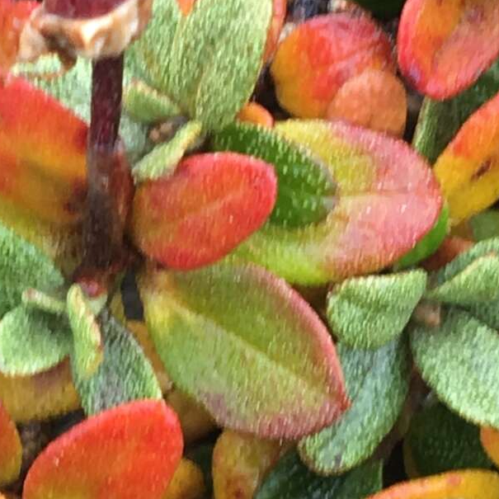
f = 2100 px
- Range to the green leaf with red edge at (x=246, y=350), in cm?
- About 14.1 centimeters
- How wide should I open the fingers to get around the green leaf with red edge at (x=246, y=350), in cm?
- About 1.0 centimeters
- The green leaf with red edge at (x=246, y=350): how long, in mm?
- About 16 millimeters
